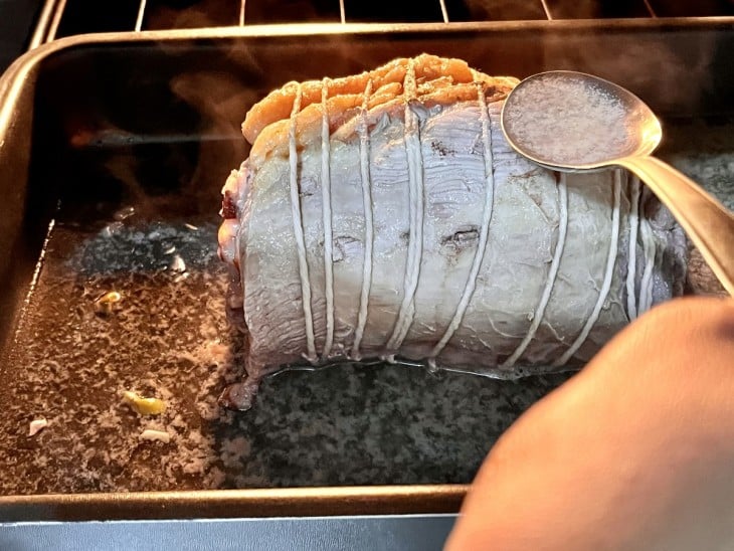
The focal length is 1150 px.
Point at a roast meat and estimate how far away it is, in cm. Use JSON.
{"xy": [428, 232], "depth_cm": 44.6}
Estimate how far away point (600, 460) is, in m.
0.276
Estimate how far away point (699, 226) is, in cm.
37.1
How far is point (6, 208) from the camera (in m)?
0.518
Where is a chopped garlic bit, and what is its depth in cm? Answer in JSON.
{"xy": [144, 403], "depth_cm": 49.2}
